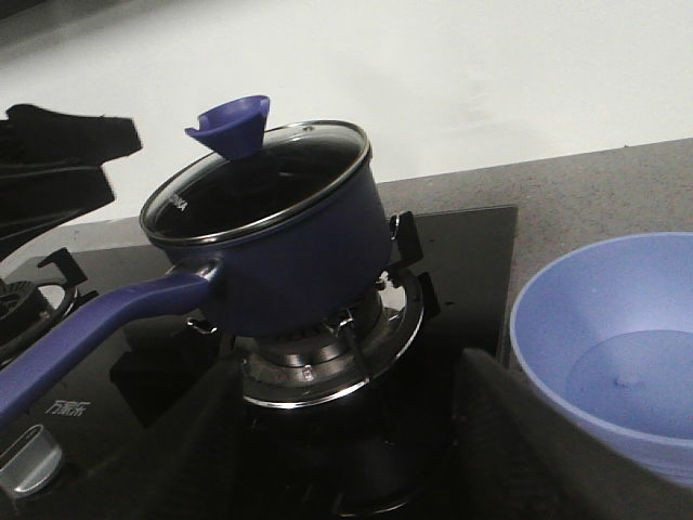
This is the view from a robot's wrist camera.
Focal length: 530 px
Relative to where the hand is now, is the blue cup-shaped lid knob at [232, 129] left or right?
a: left b: right
a
Relative to where the hand is now, is the silver knob at [33, 460] left or right?
a: right b: left
b
Relative to where the hand is now, is the long blue handle at [177, 293] left or right?
a: right b: left
b
Relative to where the hand is now, is the light blue bowl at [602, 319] left or right?
a: left b: right
b
How far past the fingertips, in the pointing direction, is the long blue handle at [177, 293]?
a: 304 mm b: 172 mm
b
